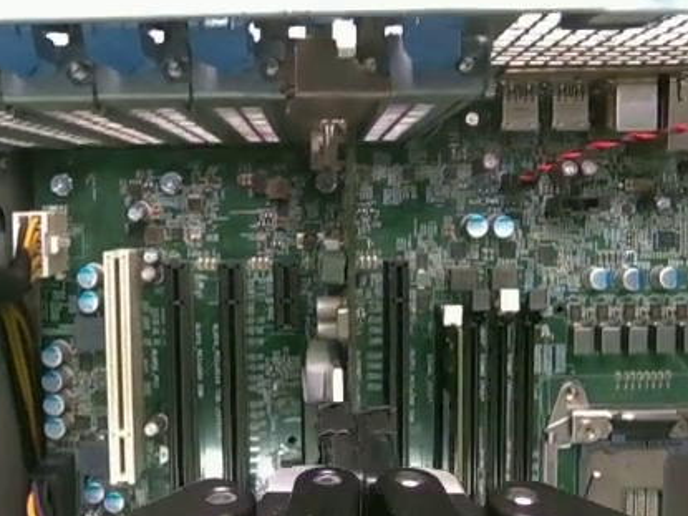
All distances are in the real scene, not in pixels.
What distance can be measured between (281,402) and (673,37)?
17.7cm

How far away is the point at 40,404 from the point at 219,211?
9.9 centimetres

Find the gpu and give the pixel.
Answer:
(322, 370)

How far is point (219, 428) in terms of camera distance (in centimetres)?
24.8

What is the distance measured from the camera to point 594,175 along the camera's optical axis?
0.807 ft

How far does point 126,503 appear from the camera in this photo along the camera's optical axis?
0.248m

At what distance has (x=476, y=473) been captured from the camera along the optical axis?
252 mm

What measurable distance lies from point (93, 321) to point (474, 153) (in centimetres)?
15.5

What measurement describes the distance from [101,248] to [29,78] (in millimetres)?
117

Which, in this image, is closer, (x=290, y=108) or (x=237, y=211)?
(x=290, y=108)

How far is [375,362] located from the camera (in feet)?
0.815

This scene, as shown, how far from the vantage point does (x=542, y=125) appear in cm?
23.4

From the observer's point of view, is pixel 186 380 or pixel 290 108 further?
pixel 186 380

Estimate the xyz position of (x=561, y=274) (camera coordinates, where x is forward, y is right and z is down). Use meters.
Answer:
(0.250, 0.082, 0.006)

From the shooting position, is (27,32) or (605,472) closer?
(27,32)

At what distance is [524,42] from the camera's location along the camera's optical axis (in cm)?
17.7

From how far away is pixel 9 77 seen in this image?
5.21 inches

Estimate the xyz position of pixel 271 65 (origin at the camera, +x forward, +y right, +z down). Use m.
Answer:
(0.134, -0.015, -0.040)
